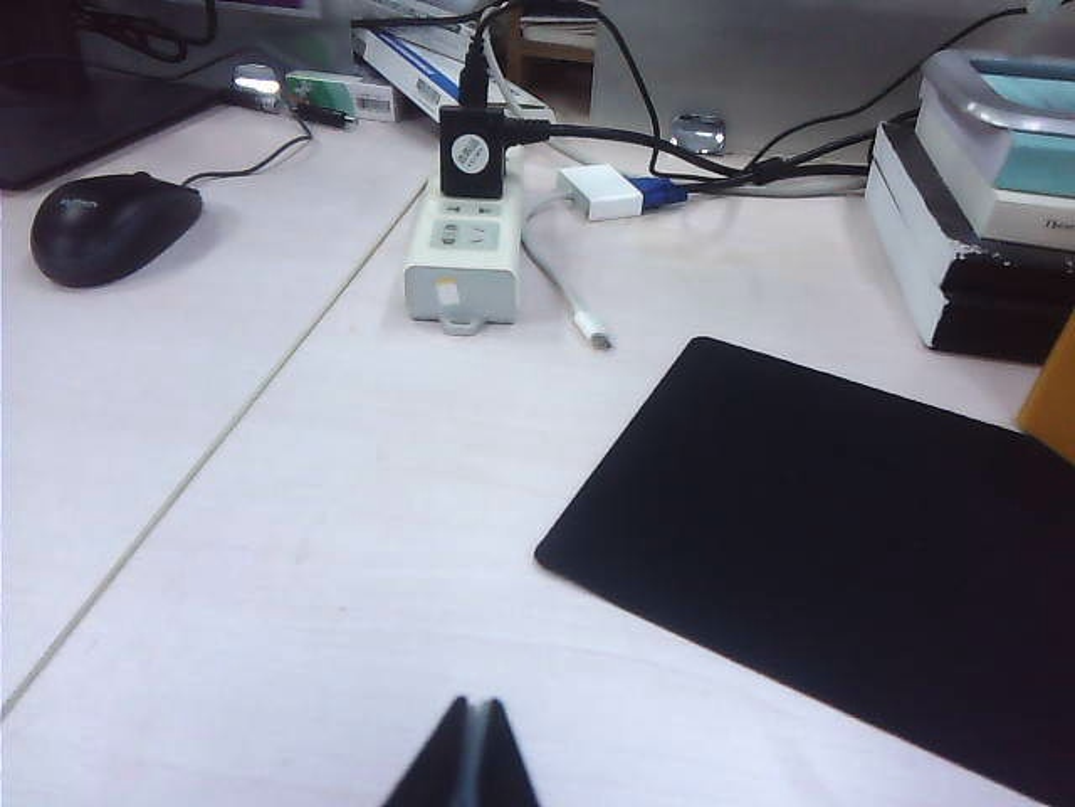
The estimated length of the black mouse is 9.0 cm.
